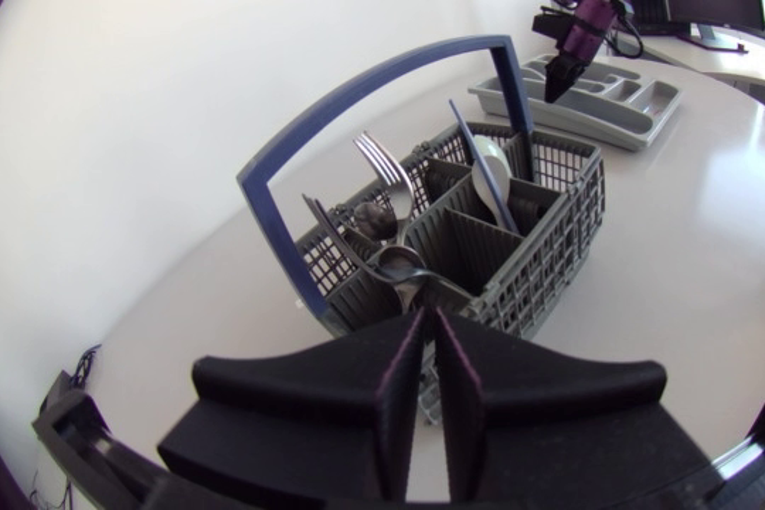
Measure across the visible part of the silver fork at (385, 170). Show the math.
True span: about 5.7 cm
Edges: (372, 137), (408, 224)
Span in pixels = sqrt((408 - 372)^2 + (224 - 137)^2) = 94 px
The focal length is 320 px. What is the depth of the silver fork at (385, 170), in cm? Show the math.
Depth = focal length * true span / span in pixels = 320 * 5.7 / 94 = 19.4 cm
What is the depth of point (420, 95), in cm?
80.5
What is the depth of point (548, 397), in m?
0.037
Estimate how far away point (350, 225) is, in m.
0.247
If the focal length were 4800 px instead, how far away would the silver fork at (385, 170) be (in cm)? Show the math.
Depth = focal length * true span / span in pixels = 4800 * 5.7 / 94 = 291.1 cm
